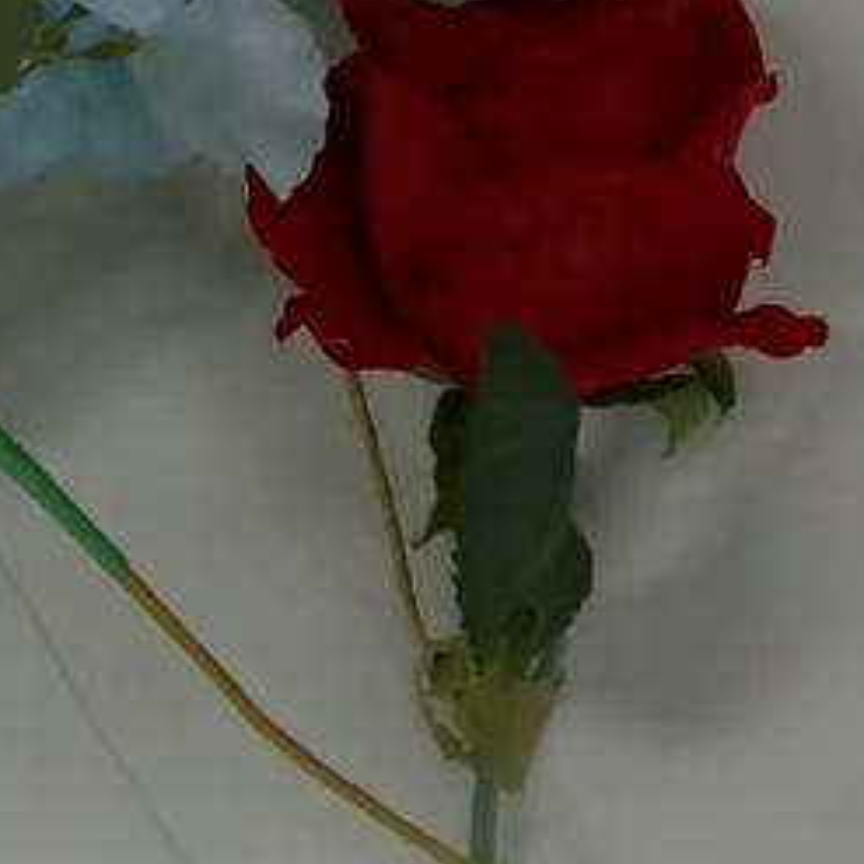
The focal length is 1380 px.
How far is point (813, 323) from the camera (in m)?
0.203
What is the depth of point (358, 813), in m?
0.291
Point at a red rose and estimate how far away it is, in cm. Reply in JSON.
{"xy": [592, 183], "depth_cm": 18.1}
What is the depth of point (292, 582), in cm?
27.9
